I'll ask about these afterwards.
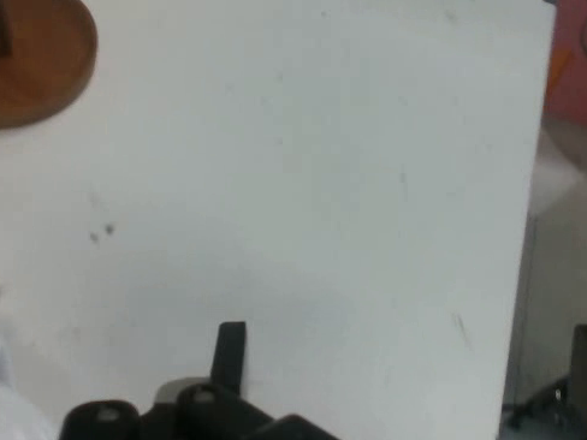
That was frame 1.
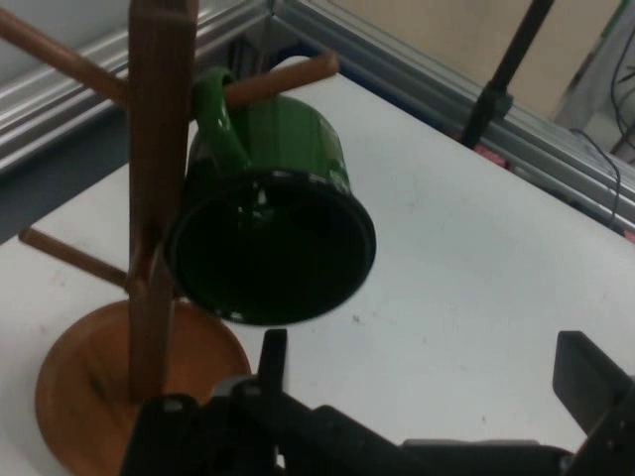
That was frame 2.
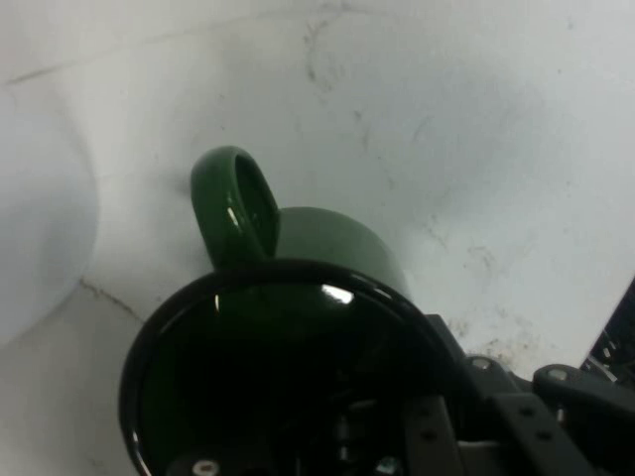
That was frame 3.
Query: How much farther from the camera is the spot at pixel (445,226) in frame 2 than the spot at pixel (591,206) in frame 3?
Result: 40.4 cm
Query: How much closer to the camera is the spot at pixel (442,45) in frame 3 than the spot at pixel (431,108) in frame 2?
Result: 74.0 cm
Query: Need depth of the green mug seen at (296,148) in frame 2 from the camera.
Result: Approximately 25.6 cm
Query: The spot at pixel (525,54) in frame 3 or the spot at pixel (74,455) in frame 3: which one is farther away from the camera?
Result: The spot at pixel (74,455) in frame 3
